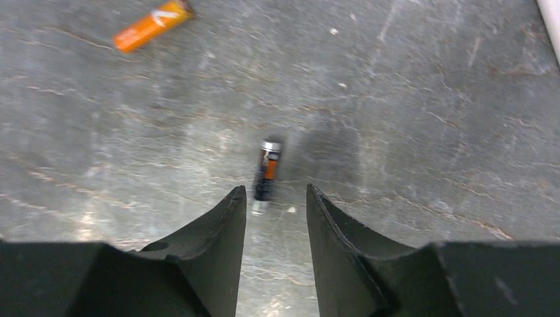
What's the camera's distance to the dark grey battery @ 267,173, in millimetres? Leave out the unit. 161
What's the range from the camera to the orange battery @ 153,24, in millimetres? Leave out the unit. 143
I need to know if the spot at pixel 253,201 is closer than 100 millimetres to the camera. no
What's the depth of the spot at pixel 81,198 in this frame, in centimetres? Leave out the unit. 19
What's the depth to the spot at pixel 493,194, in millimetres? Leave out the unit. 145
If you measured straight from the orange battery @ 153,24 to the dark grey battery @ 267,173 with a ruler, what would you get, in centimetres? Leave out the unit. 10
